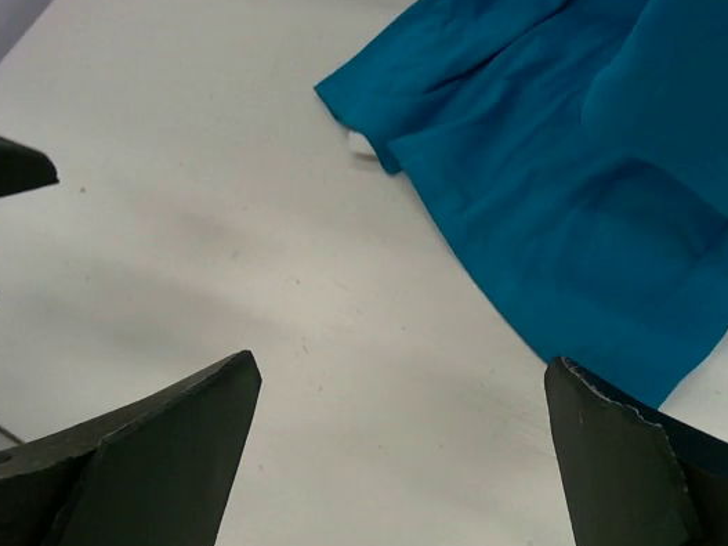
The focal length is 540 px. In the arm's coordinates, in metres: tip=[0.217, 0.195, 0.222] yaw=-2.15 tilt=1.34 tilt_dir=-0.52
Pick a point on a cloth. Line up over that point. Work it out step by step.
Cloth: at (497, 94)
Going straight down, the gripper lands at: (492, 477)
Offset right in the picture ≈ 0.022 m
Offset up in the picture ≈ 0.287 m
Picture right, in the arm's axes = (cos(yaw), sin(yaw)) = (cos(-2.15), sin(-2.15)) = (-0.547, -0.837)
Picture up, in the arm's axes = (-sin(yaw), cos(yaw)) = (0.837, -0.547)
Move = offset right × picture right + offset up × picture up = 0.022 × (-0.547, -0.837) + 0.287 × (0.837, -0.547) = (0.228, -0.175) m
Goal = tip + move = (0.217, 0.195) + (0.228, -0.175) = (0.445, 0.020) m
Length of the move = √(0.228² + (-0.175)²) = 0.287 m
Lined up already (within 0.02 m)? 0.287 ≥ 0.02, so no
